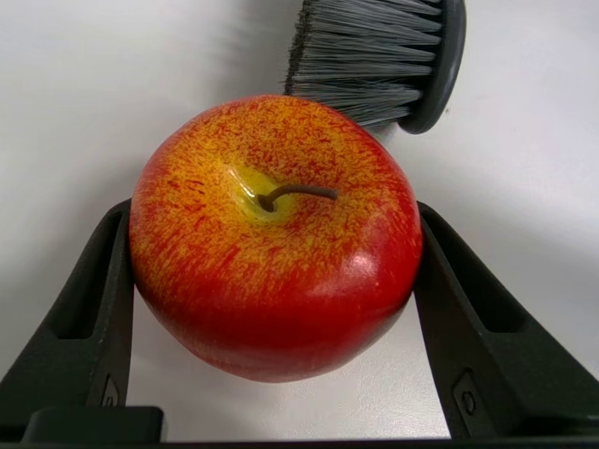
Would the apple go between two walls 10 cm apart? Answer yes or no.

Yes

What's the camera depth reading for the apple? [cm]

9.2 cm

